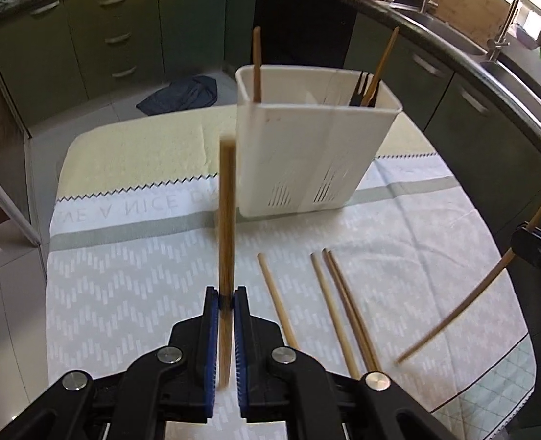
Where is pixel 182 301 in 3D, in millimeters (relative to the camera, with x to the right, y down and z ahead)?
(-85, 80, 280)

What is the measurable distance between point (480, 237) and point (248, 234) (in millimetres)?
370

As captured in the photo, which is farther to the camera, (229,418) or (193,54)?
(193,54)

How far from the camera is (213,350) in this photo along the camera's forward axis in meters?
0.08

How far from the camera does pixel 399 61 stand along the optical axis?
836mm

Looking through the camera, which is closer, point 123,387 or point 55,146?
point 123,387

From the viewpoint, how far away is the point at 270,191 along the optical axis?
310mm

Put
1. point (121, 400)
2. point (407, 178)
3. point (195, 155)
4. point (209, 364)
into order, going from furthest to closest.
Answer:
point (407, 178)
point (195, 155)
point (209, 364)
point (121, 400)

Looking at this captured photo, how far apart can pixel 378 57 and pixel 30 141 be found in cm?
179.6

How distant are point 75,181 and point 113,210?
0.272 ft

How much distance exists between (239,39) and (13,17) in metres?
1.23

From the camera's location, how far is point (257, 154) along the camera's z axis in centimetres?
25.5

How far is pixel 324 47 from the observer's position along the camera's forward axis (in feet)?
3.51

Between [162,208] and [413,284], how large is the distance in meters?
0.32

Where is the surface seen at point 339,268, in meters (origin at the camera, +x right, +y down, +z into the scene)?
(0.077, 0.053, 0.328)

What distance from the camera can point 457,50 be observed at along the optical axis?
2.313 feet

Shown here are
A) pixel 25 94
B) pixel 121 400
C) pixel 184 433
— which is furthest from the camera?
pixel 25 94

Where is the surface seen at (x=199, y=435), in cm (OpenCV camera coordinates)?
(-5.6, 19.2, 21.3)

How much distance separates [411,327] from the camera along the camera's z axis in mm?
303

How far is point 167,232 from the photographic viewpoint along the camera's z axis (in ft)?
1.05

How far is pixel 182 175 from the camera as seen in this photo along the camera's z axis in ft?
1.21

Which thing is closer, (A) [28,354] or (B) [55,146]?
(A) [28,354]

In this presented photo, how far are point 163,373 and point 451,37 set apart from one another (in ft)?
4.43
